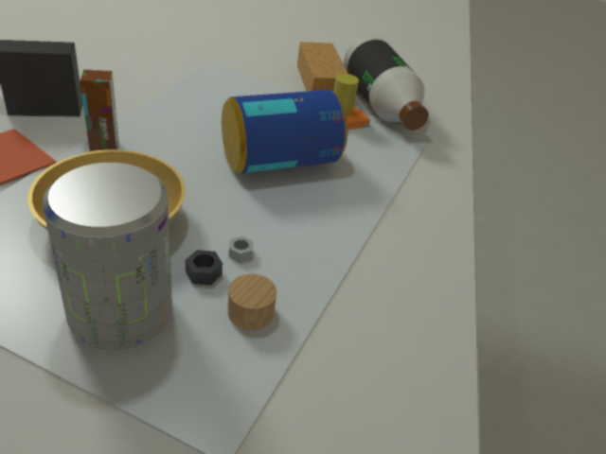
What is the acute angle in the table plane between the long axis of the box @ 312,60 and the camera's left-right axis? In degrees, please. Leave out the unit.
80
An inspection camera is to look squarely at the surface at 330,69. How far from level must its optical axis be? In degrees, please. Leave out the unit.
90
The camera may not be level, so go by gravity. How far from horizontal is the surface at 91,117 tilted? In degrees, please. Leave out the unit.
90
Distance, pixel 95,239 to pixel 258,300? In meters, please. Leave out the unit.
0.13
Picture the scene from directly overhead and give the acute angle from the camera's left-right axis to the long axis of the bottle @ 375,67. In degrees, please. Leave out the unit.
74
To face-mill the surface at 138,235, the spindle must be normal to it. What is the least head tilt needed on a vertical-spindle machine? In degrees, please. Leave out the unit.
89
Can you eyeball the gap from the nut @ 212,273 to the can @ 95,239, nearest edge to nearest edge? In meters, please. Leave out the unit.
0.02
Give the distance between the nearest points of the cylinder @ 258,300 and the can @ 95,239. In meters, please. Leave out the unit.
0.04
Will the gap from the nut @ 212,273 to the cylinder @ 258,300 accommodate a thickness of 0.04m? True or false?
False.
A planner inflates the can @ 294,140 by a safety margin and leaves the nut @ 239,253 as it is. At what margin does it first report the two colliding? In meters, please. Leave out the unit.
0.08
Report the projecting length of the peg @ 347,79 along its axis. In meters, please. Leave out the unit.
0.04
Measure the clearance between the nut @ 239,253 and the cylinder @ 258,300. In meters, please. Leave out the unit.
0.04
